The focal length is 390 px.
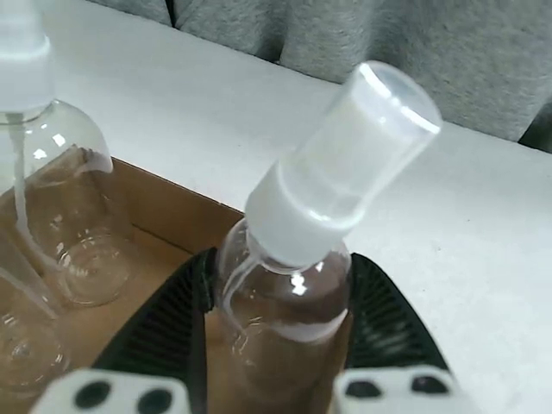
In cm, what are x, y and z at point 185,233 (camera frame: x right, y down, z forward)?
(-4.5, 1.6, 20.5)

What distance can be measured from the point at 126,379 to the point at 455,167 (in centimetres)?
26.2

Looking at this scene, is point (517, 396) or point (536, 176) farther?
point (536, 176)

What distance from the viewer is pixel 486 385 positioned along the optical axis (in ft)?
0.620

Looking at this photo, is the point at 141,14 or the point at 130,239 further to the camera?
the point at 141,14

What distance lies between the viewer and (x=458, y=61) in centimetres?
25.2

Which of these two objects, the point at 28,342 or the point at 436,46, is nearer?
the point at 28,342

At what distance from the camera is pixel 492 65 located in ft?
0.805

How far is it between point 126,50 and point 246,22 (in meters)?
0.103

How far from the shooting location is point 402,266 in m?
0.224

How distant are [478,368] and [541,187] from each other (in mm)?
148

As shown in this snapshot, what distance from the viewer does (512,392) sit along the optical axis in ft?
0.617

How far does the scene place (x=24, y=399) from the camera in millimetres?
166

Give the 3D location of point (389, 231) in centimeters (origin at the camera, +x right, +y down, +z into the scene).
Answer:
(7.2, 1.8, 23.9)

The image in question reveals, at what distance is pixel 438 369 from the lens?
0.256 feet

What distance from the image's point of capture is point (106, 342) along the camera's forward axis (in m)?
0.183

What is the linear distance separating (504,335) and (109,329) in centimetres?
20.1

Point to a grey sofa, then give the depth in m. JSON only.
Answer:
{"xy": [414, 44], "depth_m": 0.257}
